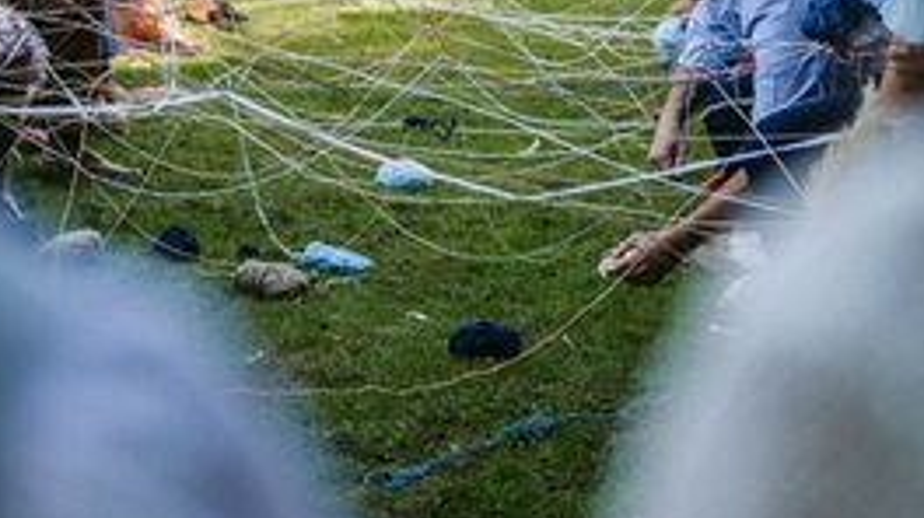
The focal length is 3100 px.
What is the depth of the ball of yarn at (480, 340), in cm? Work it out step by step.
Edges: (446, 340), (523, 340)
Actual span ~ 19.4 cm
Apparent span = 523 - 446 = 77 px
Depth = focal length * actual span / apparent span = 3100 * 19.4 / 77 = 781.0 cm
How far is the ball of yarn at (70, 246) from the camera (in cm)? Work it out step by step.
Edges: (42, 248), (106, 242)
Actual span ~ 17.5 cm
Apparent span = sqrt((106 - 42)**2 + (248 - 242)**2) = 64 px
Depth = focal length * actual span / apparent span = 3100 * 17.5 / 64 = 847.7 cm
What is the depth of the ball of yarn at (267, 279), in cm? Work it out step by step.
Edges: (232, 277), (311, 283)
Actual span ~ 21.6 cm
Apparent span = sqrt((311 - 232)**2 + (283 - 277)**2) = 79 px
Depth = focal length * actual span / apparent span = 3100 * 21.6 / 79 = 847.6 cm
